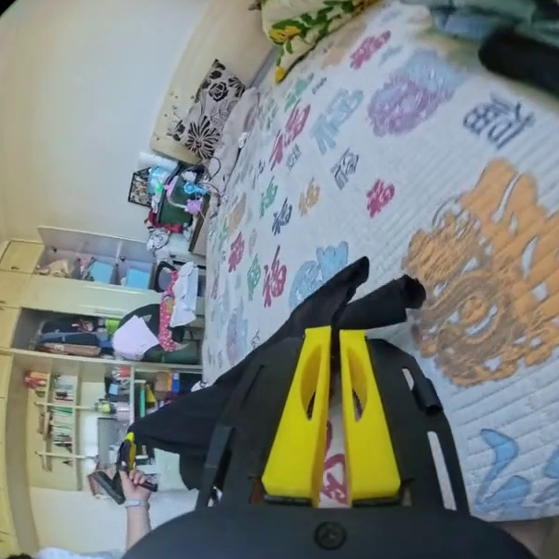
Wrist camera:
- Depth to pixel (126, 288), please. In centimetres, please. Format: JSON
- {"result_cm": 267.1}
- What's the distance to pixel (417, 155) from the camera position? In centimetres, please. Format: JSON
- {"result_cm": 25.6}
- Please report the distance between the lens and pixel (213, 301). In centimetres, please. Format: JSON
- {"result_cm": 105.2}
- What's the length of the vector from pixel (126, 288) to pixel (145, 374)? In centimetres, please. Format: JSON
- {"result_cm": 96.2}
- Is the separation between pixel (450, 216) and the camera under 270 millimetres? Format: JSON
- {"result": true}
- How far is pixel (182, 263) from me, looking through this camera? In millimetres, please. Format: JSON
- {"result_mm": 2314}
